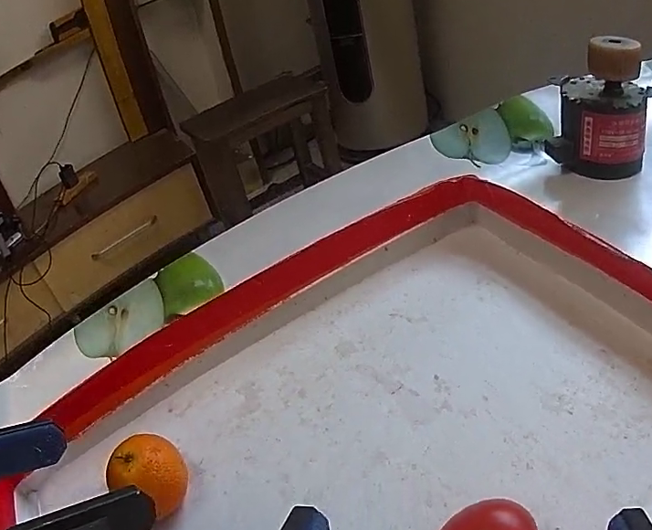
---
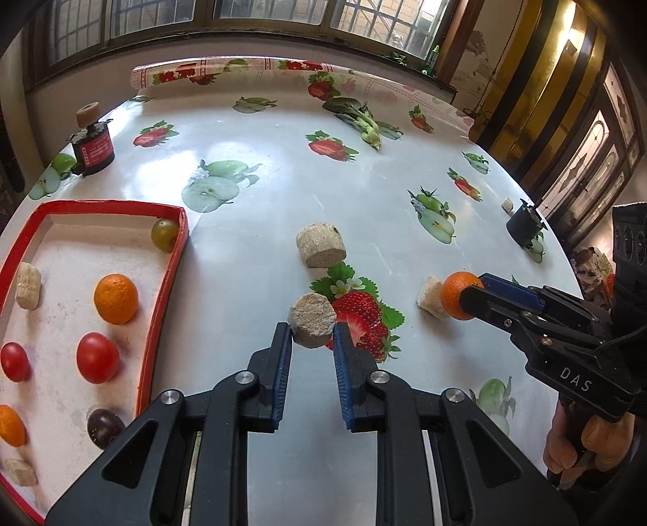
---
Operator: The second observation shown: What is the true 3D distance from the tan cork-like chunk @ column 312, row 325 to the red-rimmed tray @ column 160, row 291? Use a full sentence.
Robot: From the tan cork-like chunk @ column 312, row 325 to the red-rimmed tray @ column 160, row 291 it is 0.1 m.
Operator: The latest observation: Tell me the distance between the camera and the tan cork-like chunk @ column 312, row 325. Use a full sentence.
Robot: Looking through the camera, the tan cork-like chunk @ column 312, row 325 is about 0.1 m away.
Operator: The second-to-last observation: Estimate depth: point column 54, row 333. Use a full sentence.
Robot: The distance from the camera to point column 54, row 333 is 1.7 m.
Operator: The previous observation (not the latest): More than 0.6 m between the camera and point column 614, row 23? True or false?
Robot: true
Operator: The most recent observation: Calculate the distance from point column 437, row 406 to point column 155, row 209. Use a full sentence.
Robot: Measured in 3D, the distance from point column 437, row 406 to point column 155, row 209 is 0.2 m.
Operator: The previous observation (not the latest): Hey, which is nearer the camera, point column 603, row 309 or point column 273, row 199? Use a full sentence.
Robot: Checking point column 603, row 309 against point column 273, row 199, the one with less depth is point column 603, row 309.
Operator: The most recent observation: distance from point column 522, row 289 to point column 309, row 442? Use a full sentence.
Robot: The straight-line distance between point column 522, row 289 and point column 309, row 442 is 0.2 m.
